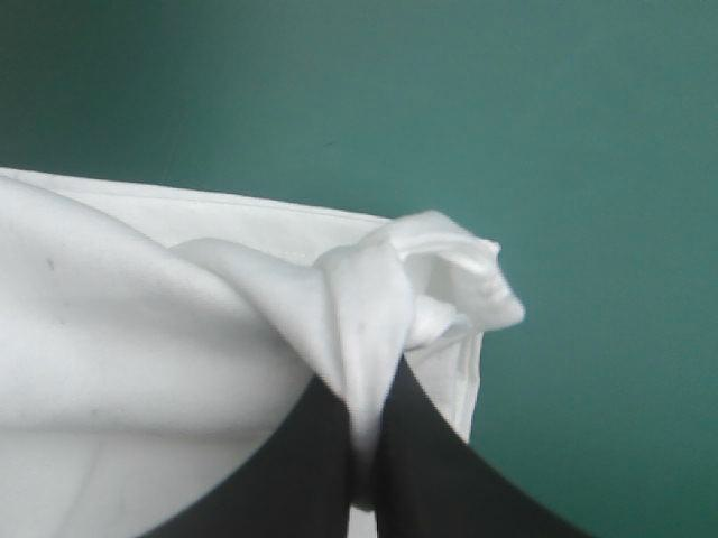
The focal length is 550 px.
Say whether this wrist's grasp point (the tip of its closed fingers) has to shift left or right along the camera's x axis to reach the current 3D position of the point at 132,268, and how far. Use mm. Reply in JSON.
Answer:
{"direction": "left", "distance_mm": 62}

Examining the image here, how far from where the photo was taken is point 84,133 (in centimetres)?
18.2

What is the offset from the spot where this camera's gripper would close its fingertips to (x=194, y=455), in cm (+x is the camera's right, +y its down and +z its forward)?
(-4.9, 3.0, 4.0)

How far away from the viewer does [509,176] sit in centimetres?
19.2

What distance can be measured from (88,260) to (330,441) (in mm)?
102

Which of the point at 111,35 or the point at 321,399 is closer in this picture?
the point at 321,399

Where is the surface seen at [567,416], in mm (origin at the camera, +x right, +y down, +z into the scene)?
(71, 59, 190)

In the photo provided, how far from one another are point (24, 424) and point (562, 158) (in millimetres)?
188

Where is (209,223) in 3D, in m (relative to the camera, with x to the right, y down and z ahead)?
(-0.049, -0.006, 0.181)

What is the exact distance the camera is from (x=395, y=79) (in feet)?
0.625

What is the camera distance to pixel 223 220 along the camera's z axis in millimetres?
182

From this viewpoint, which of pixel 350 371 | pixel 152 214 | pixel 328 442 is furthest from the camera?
pixel 152 214

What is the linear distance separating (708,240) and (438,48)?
116mm

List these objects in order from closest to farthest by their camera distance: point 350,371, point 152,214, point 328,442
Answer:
point 328,442 → point 350,371 → point 152,214

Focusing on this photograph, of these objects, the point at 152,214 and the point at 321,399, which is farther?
the point at 152,214

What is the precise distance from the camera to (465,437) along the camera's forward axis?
185 mm

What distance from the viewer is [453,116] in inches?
7.53

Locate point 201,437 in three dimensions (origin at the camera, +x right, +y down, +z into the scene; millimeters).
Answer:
(-45, 56, 161)

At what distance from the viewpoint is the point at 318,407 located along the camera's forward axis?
92 mm

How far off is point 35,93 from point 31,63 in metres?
0.010

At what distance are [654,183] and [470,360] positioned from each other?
0.294 ft

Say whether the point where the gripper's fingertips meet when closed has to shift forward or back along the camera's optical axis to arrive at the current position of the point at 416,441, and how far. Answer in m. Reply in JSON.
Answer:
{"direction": "back", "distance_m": 0.040}

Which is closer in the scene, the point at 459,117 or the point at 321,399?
the point at 321,399

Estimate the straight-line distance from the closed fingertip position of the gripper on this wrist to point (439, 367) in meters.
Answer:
0.064

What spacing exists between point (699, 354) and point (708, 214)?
0.161ft

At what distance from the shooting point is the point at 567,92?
0.638 feet

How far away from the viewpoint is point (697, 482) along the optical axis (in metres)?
0.192
